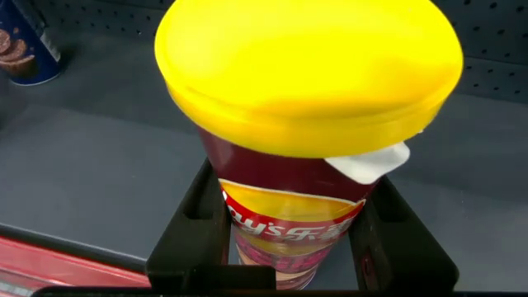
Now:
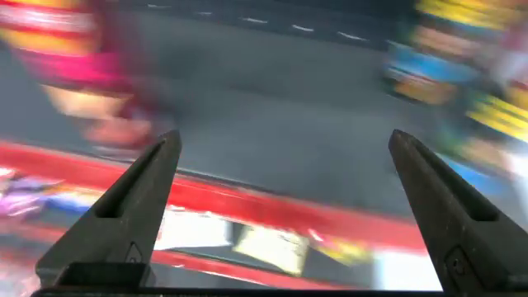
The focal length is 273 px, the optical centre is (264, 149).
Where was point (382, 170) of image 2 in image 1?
out of view
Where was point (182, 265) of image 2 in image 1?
out of view
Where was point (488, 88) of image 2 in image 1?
out of view
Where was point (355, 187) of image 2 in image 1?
out of view
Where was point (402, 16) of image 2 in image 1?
out of view
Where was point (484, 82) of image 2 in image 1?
out of view
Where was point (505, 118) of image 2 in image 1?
out of view
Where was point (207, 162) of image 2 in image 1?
out of view
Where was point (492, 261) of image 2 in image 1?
on the gripper
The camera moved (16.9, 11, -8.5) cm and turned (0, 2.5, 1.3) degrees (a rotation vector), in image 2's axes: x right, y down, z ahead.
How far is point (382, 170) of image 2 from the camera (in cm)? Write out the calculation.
Same point in image 1: out of view, so can't triangulate
Depth ≈ 31.5 cm
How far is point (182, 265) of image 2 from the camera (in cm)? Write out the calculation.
Same point in image 1: out of view, so can't triangulate
Depth ≈ 65.9 cm
